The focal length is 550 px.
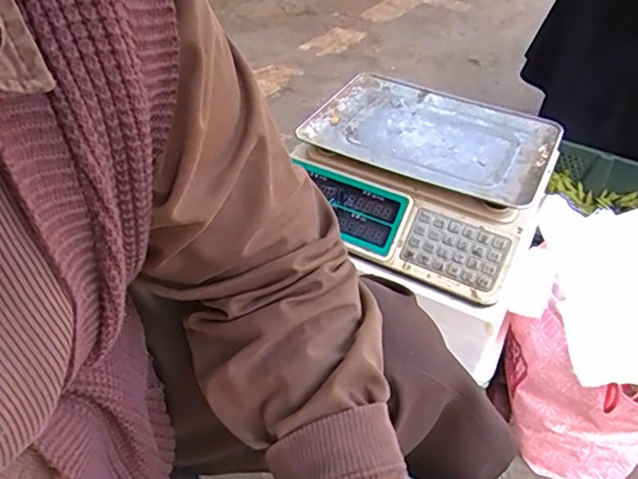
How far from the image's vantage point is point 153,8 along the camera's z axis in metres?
0.21

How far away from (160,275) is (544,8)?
7.596ft

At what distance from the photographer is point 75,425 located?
0.29 m

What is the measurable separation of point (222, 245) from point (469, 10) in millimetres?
2495

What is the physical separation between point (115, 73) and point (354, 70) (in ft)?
5.93

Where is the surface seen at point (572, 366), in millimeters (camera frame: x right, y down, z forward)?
(316, 158, 679)

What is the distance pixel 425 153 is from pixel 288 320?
51.1 cm

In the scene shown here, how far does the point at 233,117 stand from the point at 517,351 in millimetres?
681

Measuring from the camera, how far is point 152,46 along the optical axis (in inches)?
8.31

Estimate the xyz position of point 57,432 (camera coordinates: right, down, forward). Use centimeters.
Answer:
(-13.3, 9.8, 27.6)

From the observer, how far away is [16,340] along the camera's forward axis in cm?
19.4

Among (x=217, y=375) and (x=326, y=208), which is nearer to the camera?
(x=217, y=375)

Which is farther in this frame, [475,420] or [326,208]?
[475,420]

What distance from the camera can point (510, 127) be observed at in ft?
2.65

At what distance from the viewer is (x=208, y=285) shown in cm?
32.3

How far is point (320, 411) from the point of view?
0.973ft

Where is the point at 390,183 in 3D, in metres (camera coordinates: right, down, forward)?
(0.093, -0.073, 0.714)

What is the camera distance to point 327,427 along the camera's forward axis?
293 mm

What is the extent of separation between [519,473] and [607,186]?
713mm

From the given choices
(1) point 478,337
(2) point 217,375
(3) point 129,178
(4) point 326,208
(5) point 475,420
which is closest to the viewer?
(3) point 129,178

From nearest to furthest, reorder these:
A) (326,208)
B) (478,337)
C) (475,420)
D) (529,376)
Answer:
(326,208) < (475,420) < (478,337) < (529,376)

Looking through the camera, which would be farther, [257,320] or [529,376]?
[529,376]

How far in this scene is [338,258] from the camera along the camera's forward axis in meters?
0.35
